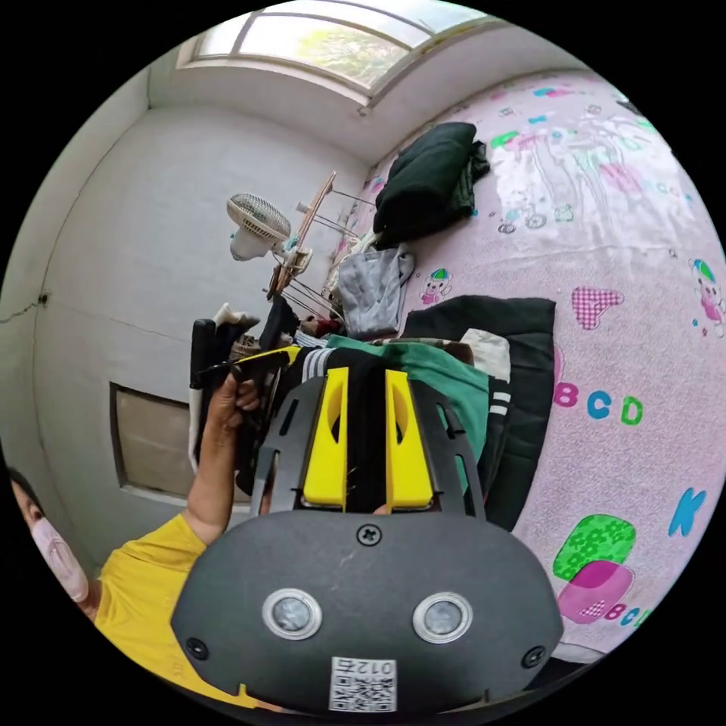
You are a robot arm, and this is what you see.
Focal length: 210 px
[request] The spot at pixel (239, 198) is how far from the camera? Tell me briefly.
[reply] Close to 45 cm.
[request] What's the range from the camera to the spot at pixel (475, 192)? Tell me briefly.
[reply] Estimated at 55 cm.
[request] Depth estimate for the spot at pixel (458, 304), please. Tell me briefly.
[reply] The spot at pixel (458, 304) sits about 45 cm away.
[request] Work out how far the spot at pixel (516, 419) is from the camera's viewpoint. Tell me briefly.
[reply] The spot at pixel (516, 419) sits about 30 cm away.
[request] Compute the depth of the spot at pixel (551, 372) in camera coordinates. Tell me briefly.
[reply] Looks like 28 cm.
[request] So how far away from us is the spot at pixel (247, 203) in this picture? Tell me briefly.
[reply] Roughly 47 cm.
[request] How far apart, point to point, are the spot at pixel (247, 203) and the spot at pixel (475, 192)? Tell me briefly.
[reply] Around 79 cm.
